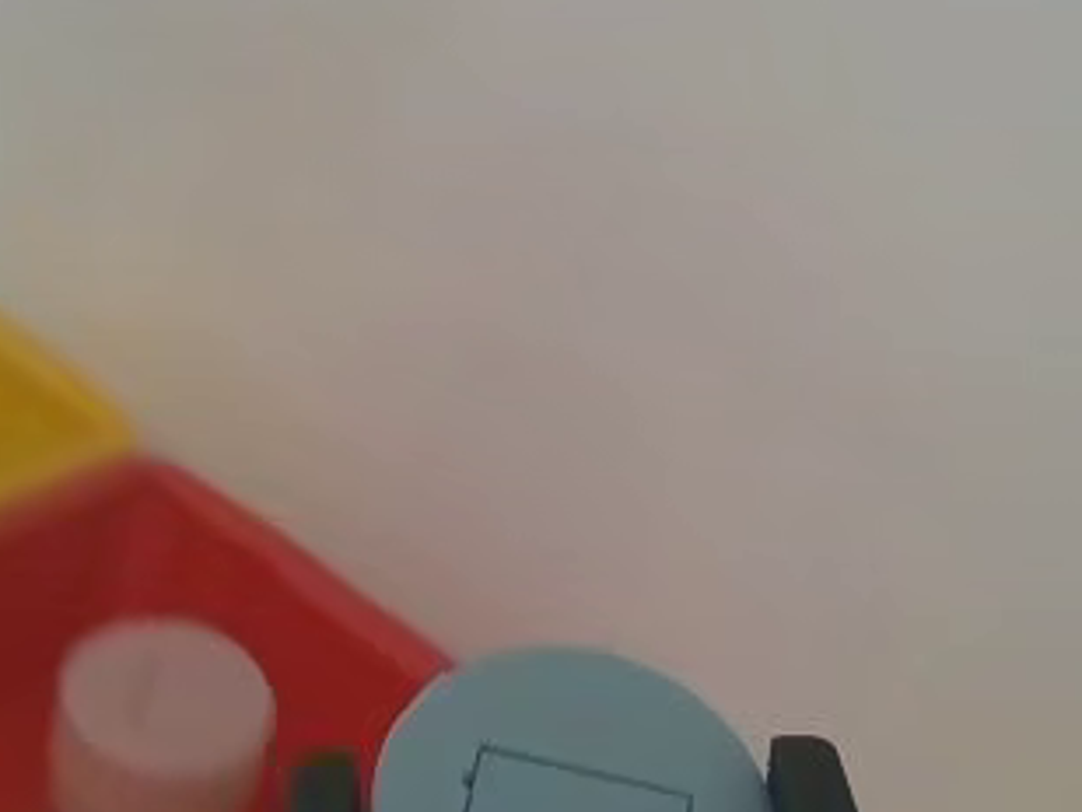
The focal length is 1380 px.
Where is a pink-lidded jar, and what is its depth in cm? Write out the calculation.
Position in the image: (162, 733)
Edge pixels: (49, 780), (247, 808)
Apparent size = √((247 - 49)² + (808 - 780)²) = 200 px
Actual size ≈ 4.4 cm
Depth = focal length × actual size / apparent size = 1380 × 4.4 / 200 = 30.4 cm
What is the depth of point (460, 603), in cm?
44.7
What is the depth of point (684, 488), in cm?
39.0
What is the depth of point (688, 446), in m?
0.385
